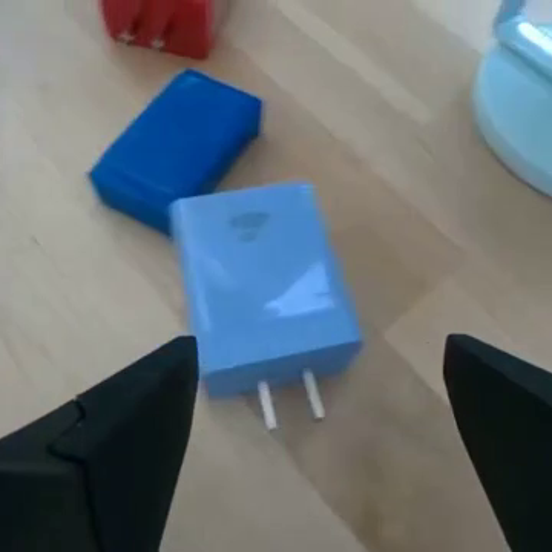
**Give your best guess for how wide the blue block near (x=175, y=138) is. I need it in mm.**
Approx. 37 mm

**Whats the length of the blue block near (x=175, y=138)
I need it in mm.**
Approx. 63 mm

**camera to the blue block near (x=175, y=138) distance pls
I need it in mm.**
Approx. 174 mm

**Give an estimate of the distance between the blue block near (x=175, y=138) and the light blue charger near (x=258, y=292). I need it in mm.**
Approx. 71 mm

